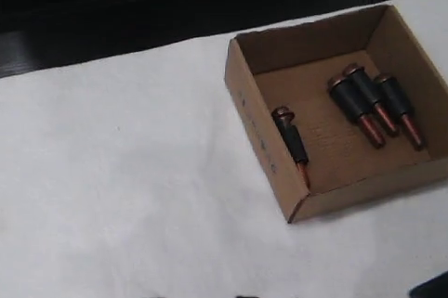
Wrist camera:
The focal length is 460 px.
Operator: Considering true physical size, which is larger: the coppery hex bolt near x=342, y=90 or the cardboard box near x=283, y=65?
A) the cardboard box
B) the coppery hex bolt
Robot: A)
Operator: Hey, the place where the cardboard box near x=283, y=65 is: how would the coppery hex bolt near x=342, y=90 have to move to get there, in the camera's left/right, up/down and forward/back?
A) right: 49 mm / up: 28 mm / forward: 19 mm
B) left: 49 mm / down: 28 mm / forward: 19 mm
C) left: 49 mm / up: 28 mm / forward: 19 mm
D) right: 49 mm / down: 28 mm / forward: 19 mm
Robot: C)
